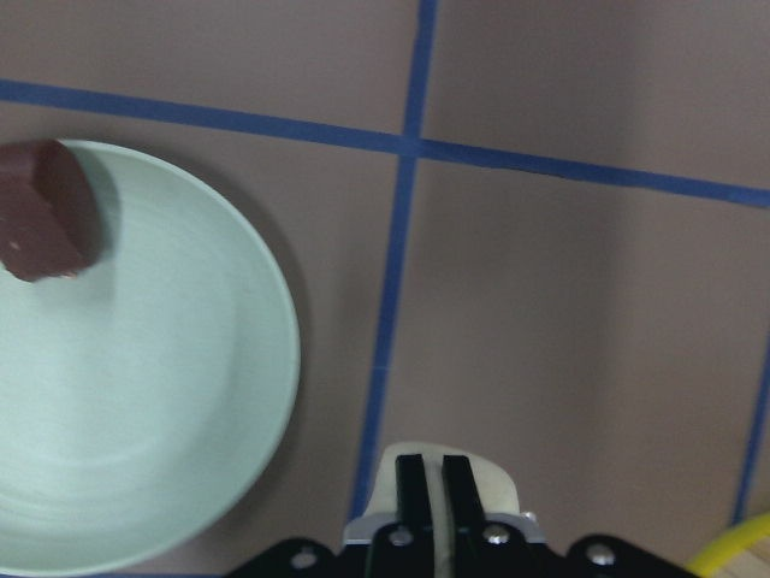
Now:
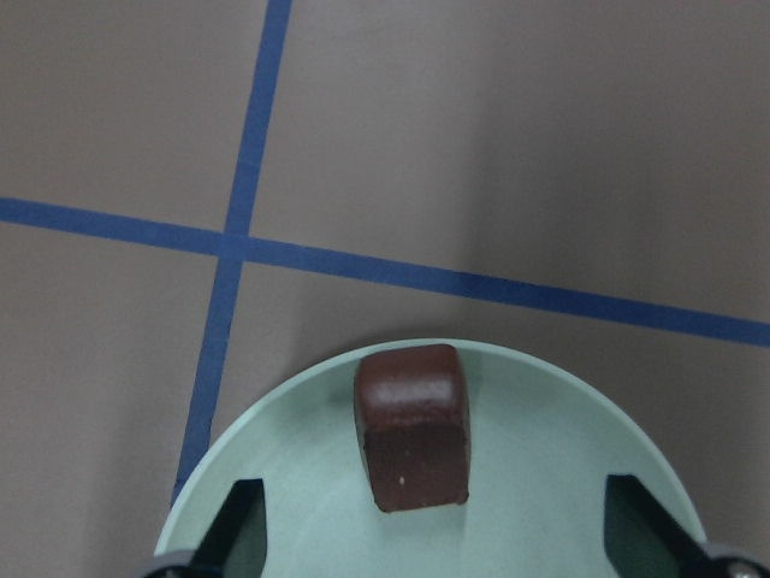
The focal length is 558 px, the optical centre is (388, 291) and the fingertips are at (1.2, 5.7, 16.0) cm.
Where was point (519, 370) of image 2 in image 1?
[138, 167]
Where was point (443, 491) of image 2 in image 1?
[63, 260]
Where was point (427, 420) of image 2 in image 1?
[7, 188]
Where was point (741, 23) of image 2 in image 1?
out of view
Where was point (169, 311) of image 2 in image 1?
out of view
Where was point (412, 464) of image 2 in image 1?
[15, 229]
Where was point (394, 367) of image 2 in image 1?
out of view
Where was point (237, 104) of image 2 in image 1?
out of view
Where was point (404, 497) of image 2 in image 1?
[28, 263]
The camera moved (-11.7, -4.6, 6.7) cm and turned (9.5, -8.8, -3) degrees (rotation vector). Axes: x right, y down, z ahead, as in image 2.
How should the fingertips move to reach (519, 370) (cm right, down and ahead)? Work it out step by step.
Same point in image 1: (138, 167)
Lens distortion: small
With the camera's turn undone = (138, 167) rotated by (-9.5, 8.8, 3) degrees = (243, 256)
Parallax in x = 243 - 519 = -276 px
Pixels from centre = 243 - 388 = -145 px
Depth = (focal length · move right - pixels from centre · move ahead) / parallax = (558 · (-11.7) - (-145) · 6.7) / (-276) = (-6528.6 - (-971.5)) / (-276) = -5557.1 / (-276) = 20.1 cm
Right of the camera = (x - centre x) · depth / focal length = (519 - 388) · 20.1 / 558 = 4.7 cm
Down from the camera = (y - centre y) · depth / focal length = (370 - 291) · 20.1 / 558 = 2.8 cm
Offset = (right, down, depth) - fingertips = (4.7, 2.8, 20.1) - (1.2, 5.7, 16.0) = (3.5, -2.9, 4.1) cm
If I closed now, would that point be between the fingertips? no
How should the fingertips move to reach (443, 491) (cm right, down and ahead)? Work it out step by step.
Same point in image 1: (63, 260)
Lens distortion: small
With the camera's turn undone = (63, 260) rotated by (-9.5, 8.8, 3) degrees = (168, 338)
Parallax in x = 168 - 443 = -275 px
Pixels from centre = 168 - 388 = -220 px
Depth = (focal length · move right - pixels from centre · move ahead) / parallax = (558 · (-11.7) - (-220) · 6.7) / (-275) = (-6528.6 - (-1474)) / (-275) = -5054.6 / (-275) = 18.4 cm
Right of the camera = (x - centre x) · depth / focal length = (443 - 388) · 18.4 / 558 = 1.8 cm
Down from the camera = (y - centre y) · depth / focal length = (491 - 291) · 18.4 / 558 = 6.6 cm
Offset = (right, down, depth) - fingertips = (1.8, 6.6, 18.4) - (1.2, 5.7, 16.0) = (0.6, 0.9, 2.4) cm
If I closed now, would that point be between the fingertips? no
